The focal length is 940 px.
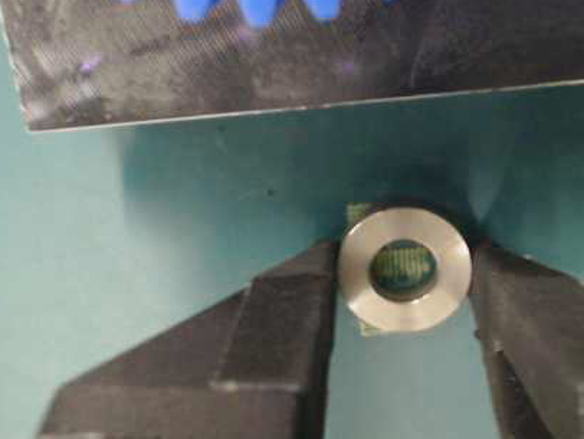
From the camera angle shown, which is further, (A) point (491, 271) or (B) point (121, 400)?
(A) point (491, 271)

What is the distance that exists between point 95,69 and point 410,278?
0.234 ft

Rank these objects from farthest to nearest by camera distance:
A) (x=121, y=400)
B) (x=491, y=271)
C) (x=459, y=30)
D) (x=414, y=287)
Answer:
(x=414, y=287)
(x=491, y=271)
(x=459, y=30)
(x=121, y=400)

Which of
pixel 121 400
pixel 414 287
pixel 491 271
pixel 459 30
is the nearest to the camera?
pixel 121 400

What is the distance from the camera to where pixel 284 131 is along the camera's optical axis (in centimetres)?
16.0

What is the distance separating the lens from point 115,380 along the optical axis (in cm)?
9.4

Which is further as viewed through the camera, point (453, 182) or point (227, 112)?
point (453, 182)

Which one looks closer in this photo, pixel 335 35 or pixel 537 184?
pixel 335 35

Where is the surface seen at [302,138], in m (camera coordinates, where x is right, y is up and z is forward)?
(0.002, 0.014, 0.160)

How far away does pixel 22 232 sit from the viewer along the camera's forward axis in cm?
17.2

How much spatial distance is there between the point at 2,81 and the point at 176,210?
0.036 m

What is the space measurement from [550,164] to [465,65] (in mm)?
36

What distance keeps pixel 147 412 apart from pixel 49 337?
0.097 metres

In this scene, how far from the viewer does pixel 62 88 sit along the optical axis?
0.447ft

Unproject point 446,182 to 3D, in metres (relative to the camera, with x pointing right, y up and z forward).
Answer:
(0.027, 0.006, 0.161)

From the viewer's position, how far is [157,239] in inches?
6.67

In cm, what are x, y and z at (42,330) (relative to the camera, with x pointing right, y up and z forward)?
(-4.7, -2.1, 17.8)

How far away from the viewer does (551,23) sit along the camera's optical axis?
0.127 metres

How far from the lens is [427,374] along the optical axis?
174 mm

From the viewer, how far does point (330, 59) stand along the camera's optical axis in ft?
0.431

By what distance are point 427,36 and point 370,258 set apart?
0.168 ft

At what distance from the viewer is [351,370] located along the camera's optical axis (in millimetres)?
175

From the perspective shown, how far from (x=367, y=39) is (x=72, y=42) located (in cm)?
4.1
